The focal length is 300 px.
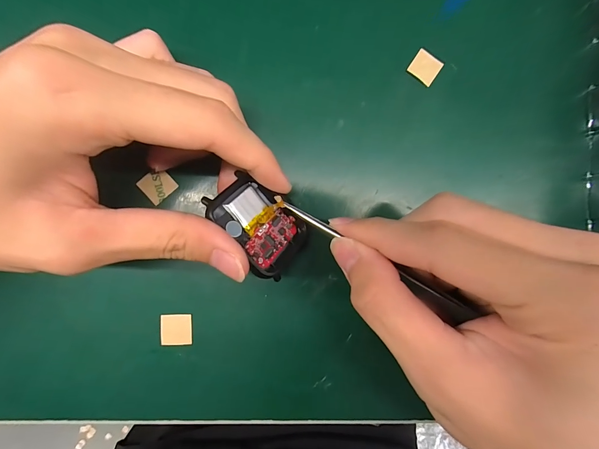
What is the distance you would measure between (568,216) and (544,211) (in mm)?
15

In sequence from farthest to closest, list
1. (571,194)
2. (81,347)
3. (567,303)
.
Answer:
(571,194)
(81,347)
(567,303)

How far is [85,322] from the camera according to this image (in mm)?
152

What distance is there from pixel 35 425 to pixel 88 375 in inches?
43.13

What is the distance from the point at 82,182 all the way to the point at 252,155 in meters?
0.061

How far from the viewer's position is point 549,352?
0.092 metres

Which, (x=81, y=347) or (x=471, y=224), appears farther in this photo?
(x=81, y=347)

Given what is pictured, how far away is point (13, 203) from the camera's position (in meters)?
0.096

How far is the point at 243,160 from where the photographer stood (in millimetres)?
121

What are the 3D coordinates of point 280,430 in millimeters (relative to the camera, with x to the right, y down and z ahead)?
(-23, 242, 353)

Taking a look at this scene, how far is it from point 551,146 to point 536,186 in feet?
0.084

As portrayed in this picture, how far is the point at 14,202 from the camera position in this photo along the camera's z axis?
3.79 inches

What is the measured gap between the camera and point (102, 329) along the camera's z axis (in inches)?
6.03

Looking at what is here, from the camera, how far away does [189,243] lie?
0.381 feet

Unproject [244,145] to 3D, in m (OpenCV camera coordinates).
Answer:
(-0.022, -0.031, 0.119)

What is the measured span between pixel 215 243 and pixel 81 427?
43.21 inches

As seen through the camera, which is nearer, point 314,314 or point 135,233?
point 135,233

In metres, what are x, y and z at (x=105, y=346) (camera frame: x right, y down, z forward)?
(-0.100, 0.063, 0.154)

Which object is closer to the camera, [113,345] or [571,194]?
[113,345]

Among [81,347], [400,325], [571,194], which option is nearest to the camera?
[400,325]

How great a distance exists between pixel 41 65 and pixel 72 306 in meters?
0.118

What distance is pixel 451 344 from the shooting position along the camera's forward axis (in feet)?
0.352

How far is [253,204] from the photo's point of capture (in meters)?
0.141
